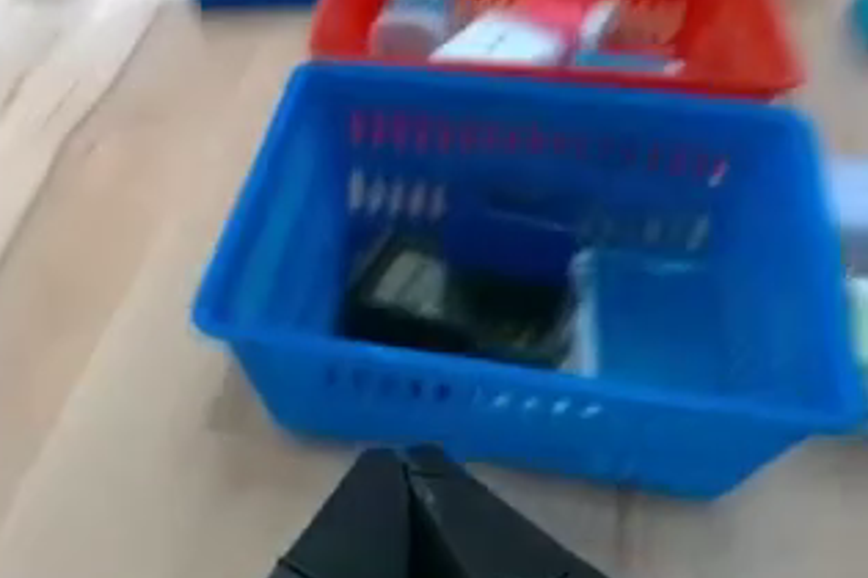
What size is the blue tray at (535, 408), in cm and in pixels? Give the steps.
Actual size ≈ 15.2 cm
Edges: (219, 246), (847, 313)
Size in pixels = √((847 − 219)² + (313 − 246)²) = 632 px
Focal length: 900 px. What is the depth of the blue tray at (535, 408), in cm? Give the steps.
Distance from the camera = focal length × actual size ÷ size in pixels = 900 × 15.2 ÷ 632 = 21.6 cm
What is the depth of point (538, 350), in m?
0.242
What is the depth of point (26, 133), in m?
0.357
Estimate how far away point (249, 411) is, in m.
0.267
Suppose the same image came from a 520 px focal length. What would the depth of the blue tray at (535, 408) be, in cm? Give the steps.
Distance from the camera = focal length × actual size ÷ size in pixels = 520 × 15.2 ÷ 632 = 12.5 cm
